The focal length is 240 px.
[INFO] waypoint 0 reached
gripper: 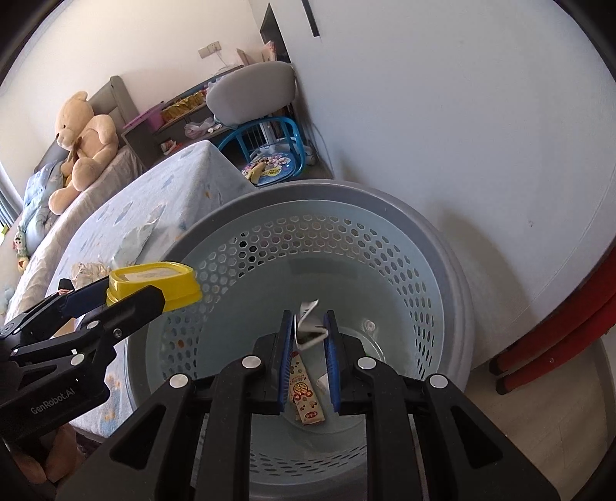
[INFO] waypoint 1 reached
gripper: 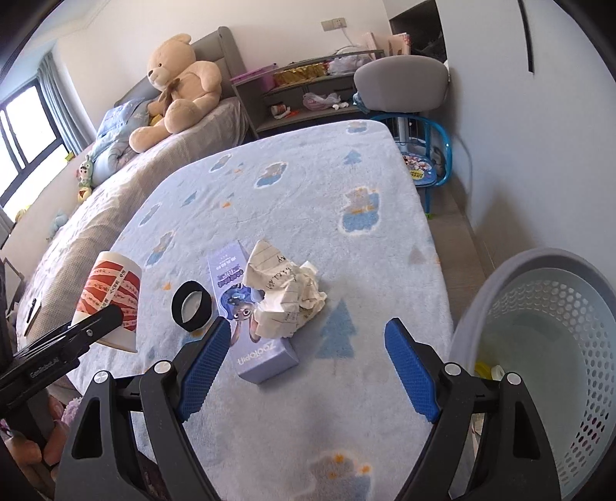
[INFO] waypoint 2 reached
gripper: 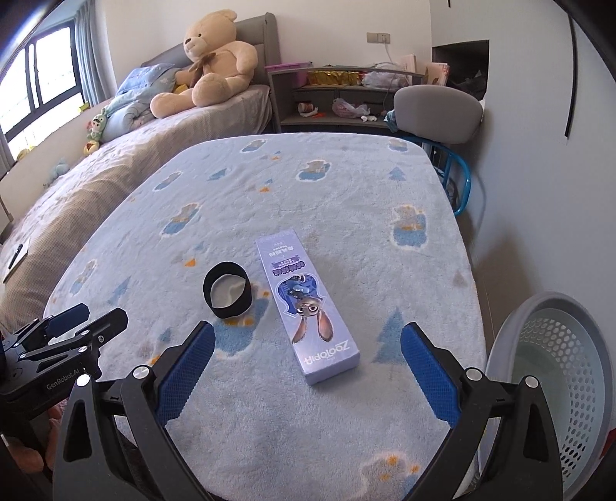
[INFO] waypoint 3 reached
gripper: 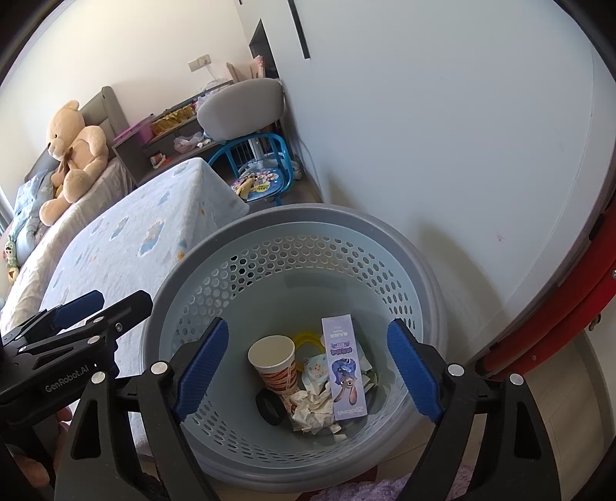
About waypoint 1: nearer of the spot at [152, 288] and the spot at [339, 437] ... spot at [339, 437]
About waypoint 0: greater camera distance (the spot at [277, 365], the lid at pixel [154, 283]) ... lid at pixel [154, 283]
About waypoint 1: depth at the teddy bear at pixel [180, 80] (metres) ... 1.069
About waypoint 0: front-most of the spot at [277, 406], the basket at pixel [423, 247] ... spot at [277, 406]
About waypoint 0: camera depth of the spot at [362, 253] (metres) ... 0.241
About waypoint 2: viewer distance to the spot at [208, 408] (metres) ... 0.155
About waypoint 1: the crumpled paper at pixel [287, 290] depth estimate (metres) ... 0.171
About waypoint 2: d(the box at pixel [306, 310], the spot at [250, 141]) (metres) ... 0.532
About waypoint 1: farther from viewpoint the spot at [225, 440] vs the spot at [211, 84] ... spot at [211, 84]
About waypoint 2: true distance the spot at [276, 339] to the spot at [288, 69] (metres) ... 1.326
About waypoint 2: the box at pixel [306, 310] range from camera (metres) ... 0.181
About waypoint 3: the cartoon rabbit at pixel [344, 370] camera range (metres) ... 0.291
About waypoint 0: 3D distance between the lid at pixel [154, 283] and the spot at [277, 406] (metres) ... 0.099
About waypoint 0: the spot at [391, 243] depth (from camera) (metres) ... 0.195
